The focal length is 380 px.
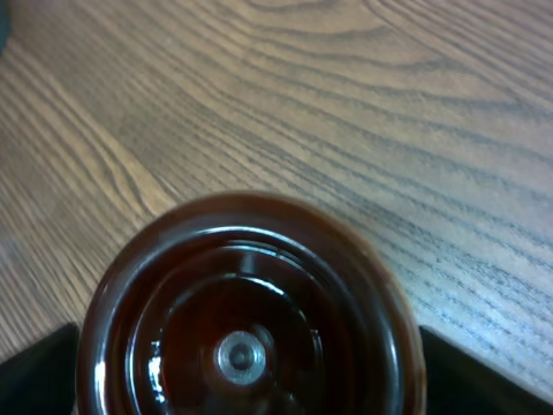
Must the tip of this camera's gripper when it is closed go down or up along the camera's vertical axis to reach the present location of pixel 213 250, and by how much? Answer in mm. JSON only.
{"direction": "up", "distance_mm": 26}

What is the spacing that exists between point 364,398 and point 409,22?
16.2 centimetres

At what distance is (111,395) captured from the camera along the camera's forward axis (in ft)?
0.226

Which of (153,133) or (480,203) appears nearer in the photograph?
(480,203)

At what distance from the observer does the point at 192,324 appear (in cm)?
7.4

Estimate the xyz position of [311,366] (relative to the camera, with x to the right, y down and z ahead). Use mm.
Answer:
(6, 29, 69)

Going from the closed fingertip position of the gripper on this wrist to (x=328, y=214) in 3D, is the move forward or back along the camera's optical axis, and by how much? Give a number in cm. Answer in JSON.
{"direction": "forward", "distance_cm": 6.0}

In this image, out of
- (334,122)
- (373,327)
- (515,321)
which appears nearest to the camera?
(373,327)

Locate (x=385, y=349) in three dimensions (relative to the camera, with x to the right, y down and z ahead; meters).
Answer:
(0.018, 0.024, 0.063)

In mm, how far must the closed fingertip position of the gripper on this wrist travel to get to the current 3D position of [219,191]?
84

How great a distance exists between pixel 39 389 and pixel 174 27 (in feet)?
0.590

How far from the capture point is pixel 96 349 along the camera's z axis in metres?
0.070

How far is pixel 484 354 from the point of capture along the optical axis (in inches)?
5.28

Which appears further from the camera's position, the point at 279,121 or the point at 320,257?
the point at 279,121

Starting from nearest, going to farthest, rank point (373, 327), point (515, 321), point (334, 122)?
point (373, 327)
point (515, 321)
point (334, 122)

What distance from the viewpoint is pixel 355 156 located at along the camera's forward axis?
0.522 feet

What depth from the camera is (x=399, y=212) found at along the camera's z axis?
0.150 metres

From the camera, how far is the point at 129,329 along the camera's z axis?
7.2 cm

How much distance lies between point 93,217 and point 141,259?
0.384ft

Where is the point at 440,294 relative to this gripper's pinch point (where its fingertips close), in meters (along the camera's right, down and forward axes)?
(0.067, -0.003, 0.046)

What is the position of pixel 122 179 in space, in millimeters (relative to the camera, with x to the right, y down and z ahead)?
(-74, -14, 175)

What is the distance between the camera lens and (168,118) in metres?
0.179

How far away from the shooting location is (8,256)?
175 mm

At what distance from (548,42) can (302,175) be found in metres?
0.112

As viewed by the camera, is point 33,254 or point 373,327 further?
point 33,254

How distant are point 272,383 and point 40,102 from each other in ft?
0.663

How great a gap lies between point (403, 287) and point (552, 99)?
9.3 cm
